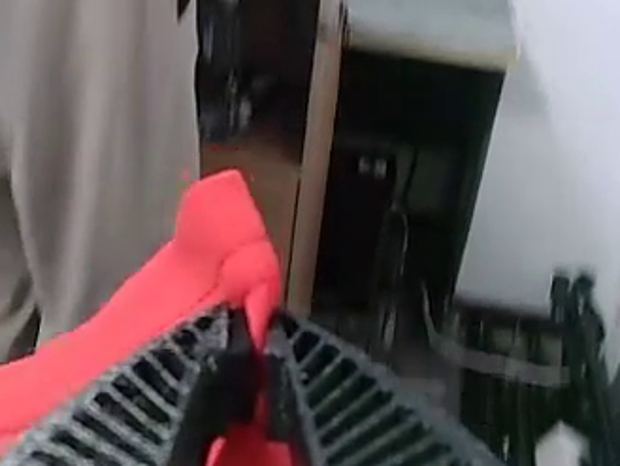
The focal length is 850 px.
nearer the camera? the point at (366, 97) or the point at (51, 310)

point at (51, 310)

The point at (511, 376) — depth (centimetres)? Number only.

139

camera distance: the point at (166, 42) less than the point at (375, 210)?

yes

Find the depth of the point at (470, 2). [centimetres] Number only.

127

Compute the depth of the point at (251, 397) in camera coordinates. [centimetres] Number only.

13

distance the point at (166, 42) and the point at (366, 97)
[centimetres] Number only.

59

